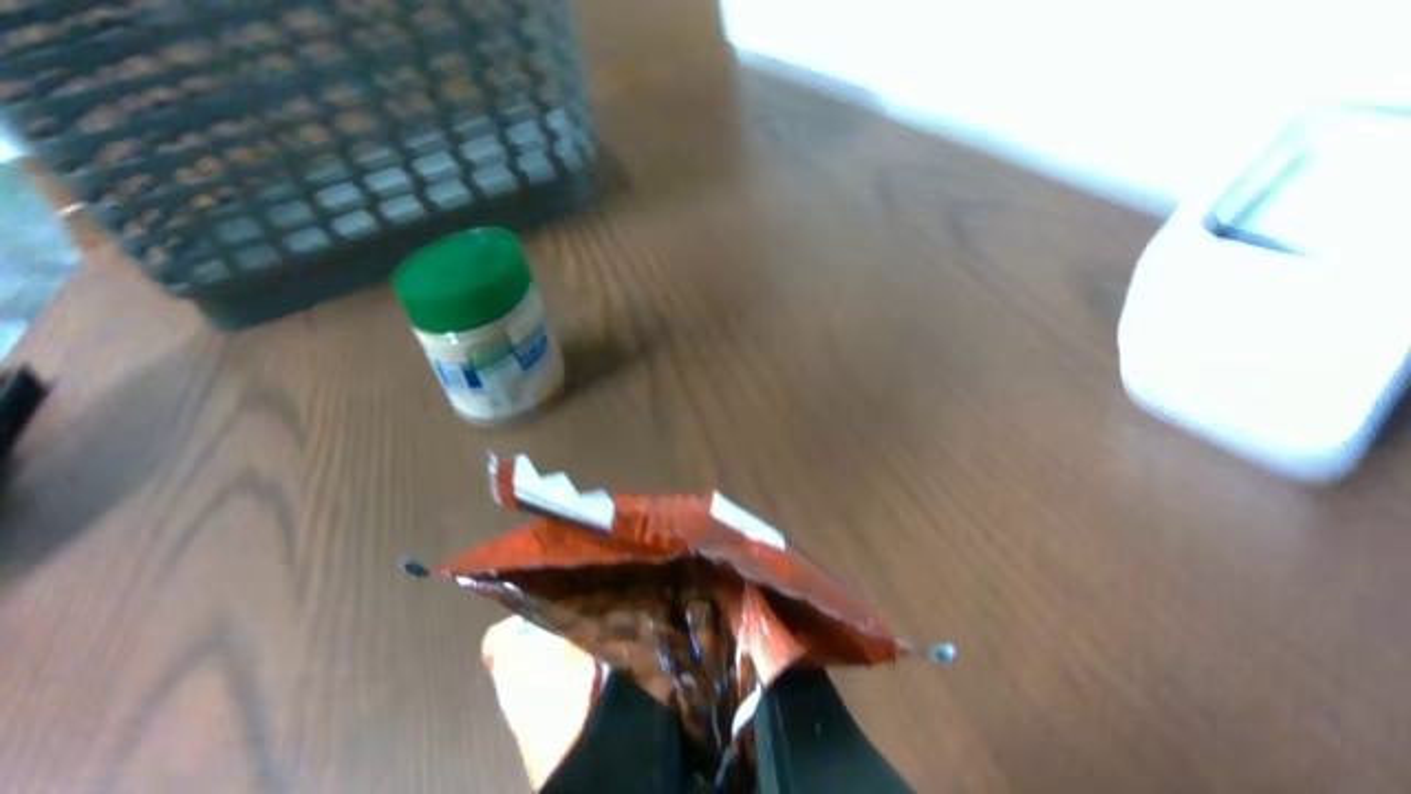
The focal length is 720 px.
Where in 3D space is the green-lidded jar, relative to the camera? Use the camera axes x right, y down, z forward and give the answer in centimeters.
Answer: (-11.2, -5.3, 34.0)
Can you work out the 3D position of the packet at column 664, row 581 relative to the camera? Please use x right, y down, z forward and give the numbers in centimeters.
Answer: (-0.4, 2.1, 8.2)
